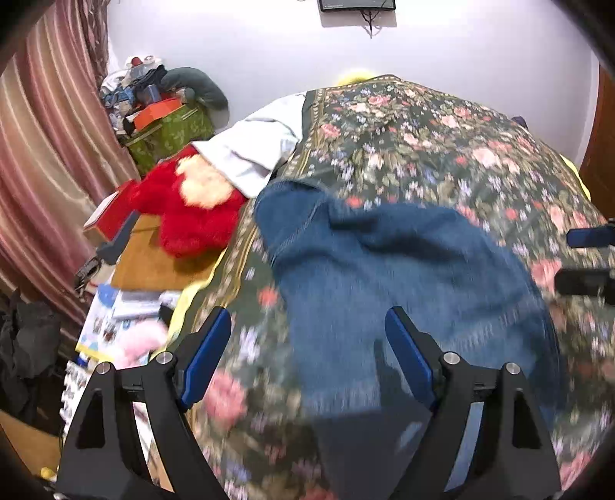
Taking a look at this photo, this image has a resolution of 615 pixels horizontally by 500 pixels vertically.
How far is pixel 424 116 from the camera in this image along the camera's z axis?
50.1 cm

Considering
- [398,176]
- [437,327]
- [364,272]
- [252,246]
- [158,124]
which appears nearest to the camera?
[437,327]

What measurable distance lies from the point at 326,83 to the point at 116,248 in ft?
4.517

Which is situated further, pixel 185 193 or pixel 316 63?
pixel 316 63

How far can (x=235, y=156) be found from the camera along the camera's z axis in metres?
0.462

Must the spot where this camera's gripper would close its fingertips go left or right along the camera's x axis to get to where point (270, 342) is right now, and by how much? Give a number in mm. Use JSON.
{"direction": "left", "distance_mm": 34}

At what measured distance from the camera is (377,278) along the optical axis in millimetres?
179

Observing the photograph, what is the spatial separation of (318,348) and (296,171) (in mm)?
324

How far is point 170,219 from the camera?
35.4cm

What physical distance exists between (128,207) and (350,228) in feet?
2.954

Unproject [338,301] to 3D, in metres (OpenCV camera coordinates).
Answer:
(0.023, 0.040, 0.174)

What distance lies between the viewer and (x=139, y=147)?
1.078 metres

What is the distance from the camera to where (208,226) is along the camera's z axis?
1.233ft

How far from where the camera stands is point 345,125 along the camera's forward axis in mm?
482

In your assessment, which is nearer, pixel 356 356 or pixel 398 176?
pixel 356 356

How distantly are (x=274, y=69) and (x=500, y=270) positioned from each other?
151.2cm

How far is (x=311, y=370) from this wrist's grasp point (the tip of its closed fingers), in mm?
52

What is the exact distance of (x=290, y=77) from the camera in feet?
3.812

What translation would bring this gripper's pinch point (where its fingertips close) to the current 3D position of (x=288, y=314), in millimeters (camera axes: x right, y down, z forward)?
(-16, 21, 62)

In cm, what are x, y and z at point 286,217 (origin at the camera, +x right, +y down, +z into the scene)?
(-2.2, -3.1, 23.7)

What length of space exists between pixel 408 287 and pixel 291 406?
14.2 centimetres

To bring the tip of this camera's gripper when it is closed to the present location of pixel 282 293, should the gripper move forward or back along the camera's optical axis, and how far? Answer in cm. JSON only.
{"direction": "forward", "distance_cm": 8.1}

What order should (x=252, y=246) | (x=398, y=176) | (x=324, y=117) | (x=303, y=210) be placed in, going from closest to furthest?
(x=303, y=210), (x=252, y=246), (x=398, y=176), (x=324, y=117)

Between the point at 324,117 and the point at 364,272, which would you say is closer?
the point at 364,272

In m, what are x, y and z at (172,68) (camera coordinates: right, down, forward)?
(-0.923, -1.223, 1.052)

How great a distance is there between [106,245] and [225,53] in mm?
1277

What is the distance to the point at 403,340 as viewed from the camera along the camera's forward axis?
0.087 meters
